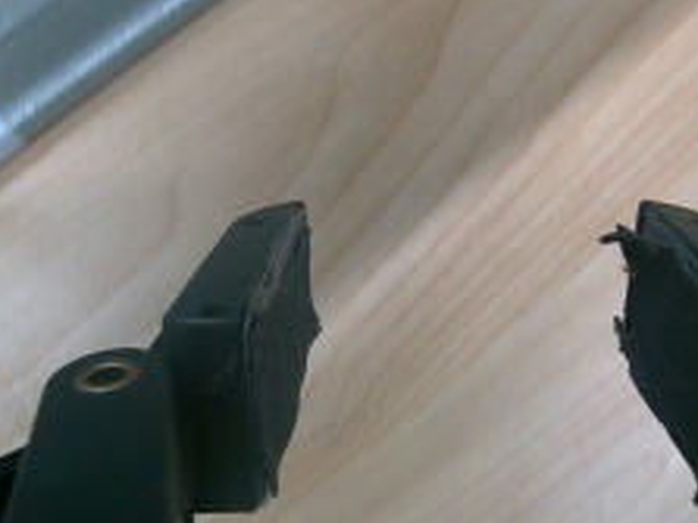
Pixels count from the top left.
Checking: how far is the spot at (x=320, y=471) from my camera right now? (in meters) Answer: Approx. 0.161 meters
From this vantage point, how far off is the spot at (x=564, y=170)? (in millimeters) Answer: Approx. 172 millimeters
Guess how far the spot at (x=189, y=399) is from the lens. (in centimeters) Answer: Approx. 8.1 centimeters
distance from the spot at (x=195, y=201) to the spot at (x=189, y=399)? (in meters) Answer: Approx. 0.103 meters
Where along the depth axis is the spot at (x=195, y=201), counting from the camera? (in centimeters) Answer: Approx. 17.7 centimeters
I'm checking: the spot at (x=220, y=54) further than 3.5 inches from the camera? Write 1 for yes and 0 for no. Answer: 1
